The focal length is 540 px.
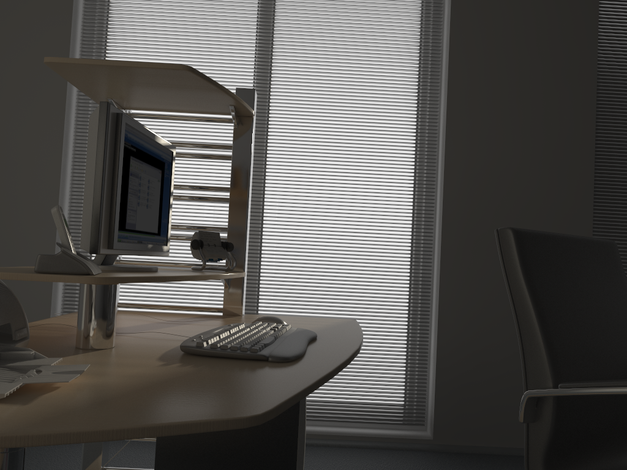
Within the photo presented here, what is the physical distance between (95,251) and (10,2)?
7.44 feet

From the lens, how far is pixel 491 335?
2830 mm

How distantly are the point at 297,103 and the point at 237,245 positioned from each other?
1.35m

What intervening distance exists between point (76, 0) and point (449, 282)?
2.48 m

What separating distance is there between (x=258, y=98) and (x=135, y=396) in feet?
7.76

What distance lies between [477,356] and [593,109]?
1452 millimetres

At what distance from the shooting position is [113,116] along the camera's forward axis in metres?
1.36

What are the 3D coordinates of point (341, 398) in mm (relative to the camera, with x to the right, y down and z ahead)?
(147, 863, 2861)

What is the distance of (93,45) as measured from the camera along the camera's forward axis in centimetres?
295

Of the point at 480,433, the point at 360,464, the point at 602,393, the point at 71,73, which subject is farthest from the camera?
the point at 480,433

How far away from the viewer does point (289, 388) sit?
0.90 meters

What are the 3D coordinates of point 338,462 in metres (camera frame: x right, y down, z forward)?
(0.12, 1.07, 2.55)

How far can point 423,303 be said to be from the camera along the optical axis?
2.89 metres

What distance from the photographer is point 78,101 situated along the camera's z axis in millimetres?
2916

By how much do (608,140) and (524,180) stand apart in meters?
0.55

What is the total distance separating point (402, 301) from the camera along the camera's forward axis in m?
2.90

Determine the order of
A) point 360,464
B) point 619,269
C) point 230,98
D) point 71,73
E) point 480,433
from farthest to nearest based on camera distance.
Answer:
point 480,433 → point 360,464 → point 230,98 → point 71,73 → point 619,269

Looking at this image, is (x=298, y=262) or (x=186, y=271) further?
(x=298, y=262)

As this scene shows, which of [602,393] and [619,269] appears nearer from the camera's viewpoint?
[602,393]

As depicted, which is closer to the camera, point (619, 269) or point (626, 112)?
point (619, 269)

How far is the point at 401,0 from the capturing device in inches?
122

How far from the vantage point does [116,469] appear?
1.96 meters

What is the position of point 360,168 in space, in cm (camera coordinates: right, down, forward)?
(26, -37, 304)
